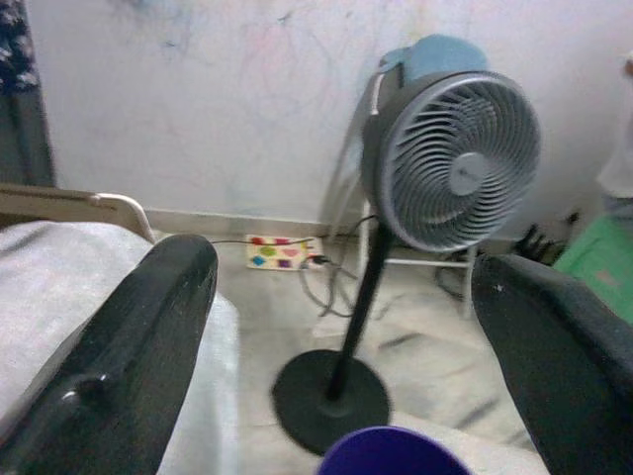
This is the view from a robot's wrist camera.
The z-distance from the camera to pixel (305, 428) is 87.1 cm.
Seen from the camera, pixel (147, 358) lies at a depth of 6.2 cm.
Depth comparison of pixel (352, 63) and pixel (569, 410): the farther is pixel (352, 63).
